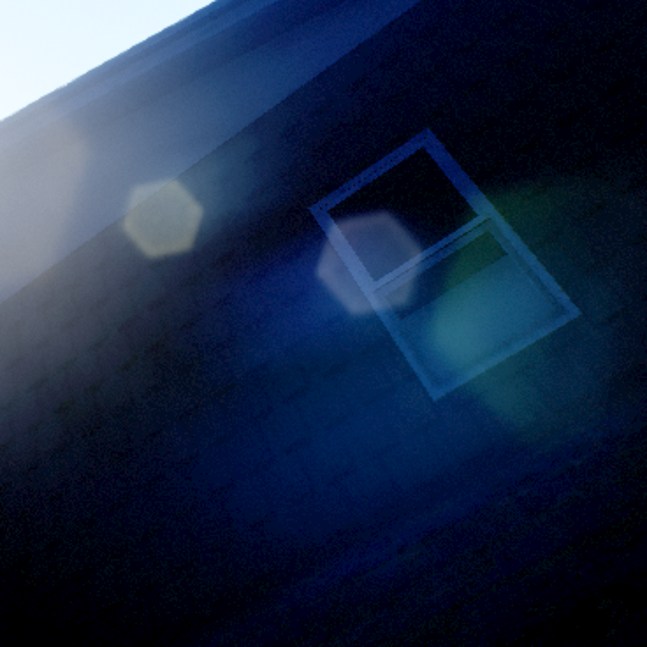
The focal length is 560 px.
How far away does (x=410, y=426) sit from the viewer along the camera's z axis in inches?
151

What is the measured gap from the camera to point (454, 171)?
3942 mm

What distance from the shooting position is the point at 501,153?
12.8 ft

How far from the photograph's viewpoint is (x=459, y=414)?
378cm

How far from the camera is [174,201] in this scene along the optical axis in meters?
4.47

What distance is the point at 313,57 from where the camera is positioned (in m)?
4.32

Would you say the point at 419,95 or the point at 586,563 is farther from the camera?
the point at 419,95

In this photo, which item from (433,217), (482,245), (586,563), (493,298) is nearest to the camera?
(586,563)

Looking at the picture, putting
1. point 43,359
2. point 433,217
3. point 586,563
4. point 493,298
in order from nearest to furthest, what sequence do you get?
point 586,563, point 43,359, point 433,217, point 493,298

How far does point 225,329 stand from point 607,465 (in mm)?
2484

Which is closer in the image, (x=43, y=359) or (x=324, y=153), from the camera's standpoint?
(x=324, y=153)

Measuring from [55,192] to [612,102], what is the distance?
176 inches

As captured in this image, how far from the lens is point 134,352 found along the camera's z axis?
438 centimetres

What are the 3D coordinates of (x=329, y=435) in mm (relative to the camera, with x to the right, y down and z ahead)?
(22, 722, 3952)

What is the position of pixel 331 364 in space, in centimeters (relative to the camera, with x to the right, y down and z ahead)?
(4, 27, 400)

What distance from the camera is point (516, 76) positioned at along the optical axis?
155 inches

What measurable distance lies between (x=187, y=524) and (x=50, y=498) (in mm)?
1200

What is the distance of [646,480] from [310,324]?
83.8 inches

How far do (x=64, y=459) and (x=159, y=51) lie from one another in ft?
10.9

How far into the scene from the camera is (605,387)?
3.61m

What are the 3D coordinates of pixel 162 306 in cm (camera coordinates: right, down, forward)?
(-128, -14, 437)

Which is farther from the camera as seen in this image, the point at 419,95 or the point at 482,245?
the point at 482,245

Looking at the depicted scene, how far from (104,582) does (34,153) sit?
360 centimetres
